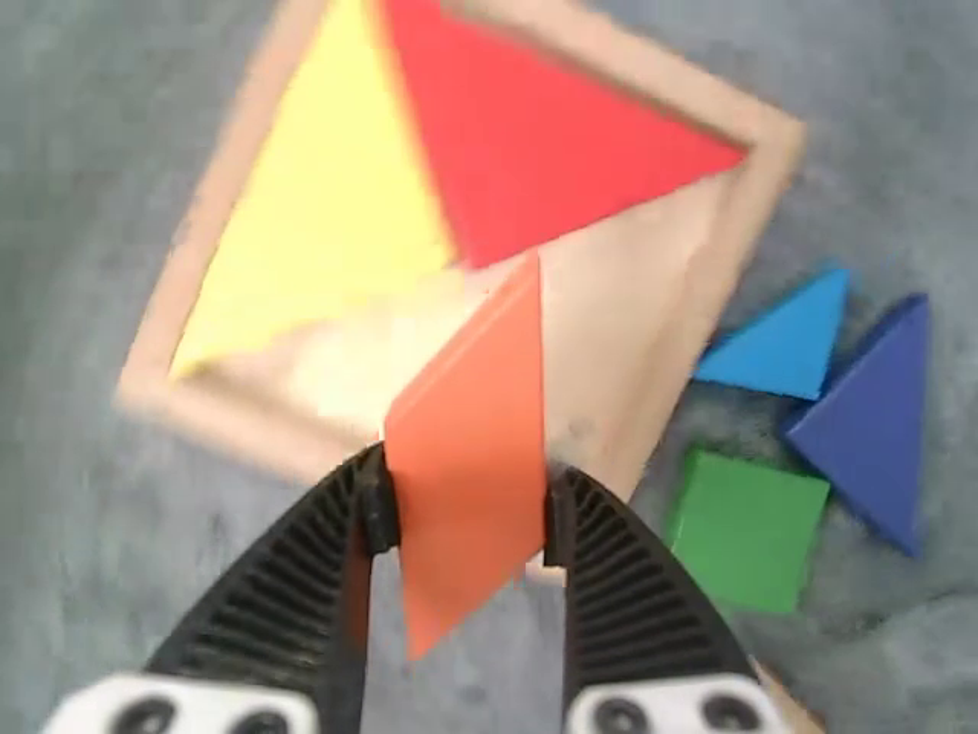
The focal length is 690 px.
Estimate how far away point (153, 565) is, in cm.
17.2
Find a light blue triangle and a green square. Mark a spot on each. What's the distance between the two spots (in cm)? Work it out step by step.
Light blue triangle: at (778, 346), depth ≈ 16.5 cm
Green square: at (749, 529), depth ≈ 17.0 cm
Offset across the image ≈ 4.5 cm
Depth offset = 17.0 - 16.5 = 0.5 cm
Distance = √(offset across the image² + depth offset²) = √(4.5² + 0.5²) = 4.5 cm
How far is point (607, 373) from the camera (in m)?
0.167
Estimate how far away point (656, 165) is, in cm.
15.8
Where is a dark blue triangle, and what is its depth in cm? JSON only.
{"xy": [871, 419], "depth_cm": 16.8}
